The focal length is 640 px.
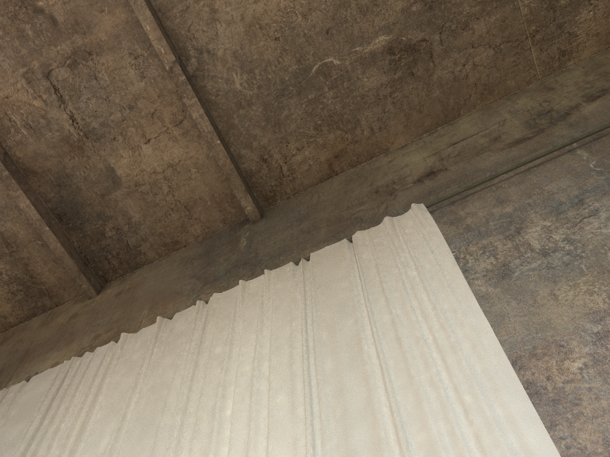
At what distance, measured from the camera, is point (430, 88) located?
399 inches

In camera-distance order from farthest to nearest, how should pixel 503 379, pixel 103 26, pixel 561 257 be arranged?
1. pixel 103 26
2. pixel 561 257
3. pixel 503 379

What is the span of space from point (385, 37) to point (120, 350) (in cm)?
587

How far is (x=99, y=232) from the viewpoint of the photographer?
35.6 feet

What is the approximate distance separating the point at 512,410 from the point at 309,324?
8.66 feet

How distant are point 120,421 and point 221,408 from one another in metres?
1.33

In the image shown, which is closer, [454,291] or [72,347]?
[454,291]

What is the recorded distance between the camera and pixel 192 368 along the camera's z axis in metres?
6.58

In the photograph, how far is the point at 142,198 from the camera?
10656mm

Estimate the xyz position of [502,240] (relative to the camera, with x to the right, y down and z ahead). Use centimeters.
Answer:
(198, 13, 650)

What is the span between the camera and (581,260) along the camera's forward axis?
5.62 metres

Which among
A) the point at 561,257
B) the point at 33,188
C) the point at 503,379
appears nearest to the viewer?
the point at 503,379

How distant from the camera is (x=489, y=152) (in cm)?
861

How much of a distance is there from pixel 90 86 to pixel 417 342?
7.00 meters

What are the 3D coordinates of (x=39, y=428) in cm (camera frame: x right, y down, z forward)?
(-309, 231, 710)

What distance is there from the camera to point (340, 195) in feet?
32.0

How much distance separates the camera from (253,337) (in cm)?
669

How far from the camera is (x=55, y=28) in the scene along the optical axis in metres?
9.66

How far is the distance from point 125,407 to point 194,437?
141 centimetres

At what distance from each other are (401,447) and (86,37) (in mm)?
7939

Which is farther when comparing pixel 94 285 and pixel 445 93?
pixel 94 285

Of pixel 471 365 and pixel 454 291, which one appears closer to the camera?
pixel 471 365

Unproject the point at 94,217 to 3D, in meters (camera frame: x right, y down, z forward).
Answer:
(-3.53, -0.17, 10.75)
